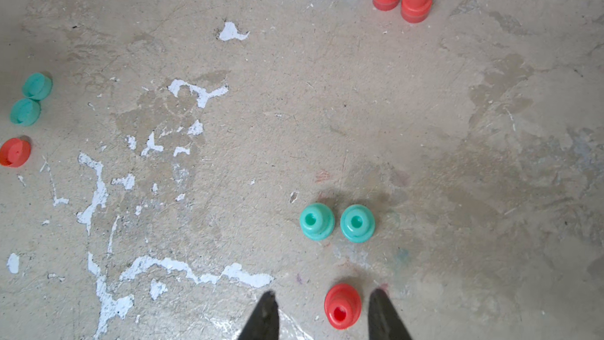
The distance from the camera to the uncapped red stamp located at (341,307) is 19.0 centimetres.
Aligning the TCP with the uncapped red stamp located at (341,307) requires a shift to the right.
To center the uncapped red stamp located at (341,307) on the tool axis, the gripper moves 1.2 centimetres to the right and 8.7 centimetres down.
